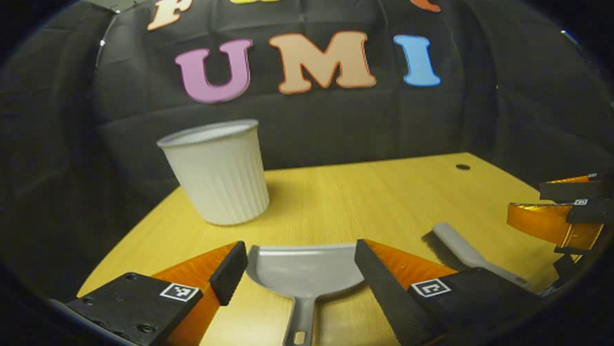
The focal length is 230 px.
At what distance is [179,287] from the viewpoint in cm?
7.3

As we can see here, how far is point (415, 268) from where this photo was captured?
100 millimetres

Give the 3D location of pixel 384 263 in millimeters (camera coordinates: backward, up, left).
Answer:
(-110, -58, -44)

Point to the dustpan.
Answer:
(304,269)

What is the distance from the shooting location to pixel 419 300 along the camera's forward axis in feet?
0.229

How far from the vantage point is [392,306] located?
0.280 feet

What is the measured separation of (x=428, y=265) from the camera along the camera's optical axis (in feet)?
0.331

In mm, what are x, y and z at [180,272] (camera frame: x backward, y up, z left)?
(-94, -61, 67)

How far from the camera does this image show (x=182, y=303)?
0.062m

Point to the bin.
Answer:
[218, 171]

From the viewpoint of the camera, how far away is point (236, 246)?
0.461ft

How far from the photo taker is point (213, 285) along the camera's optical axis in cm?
9.1
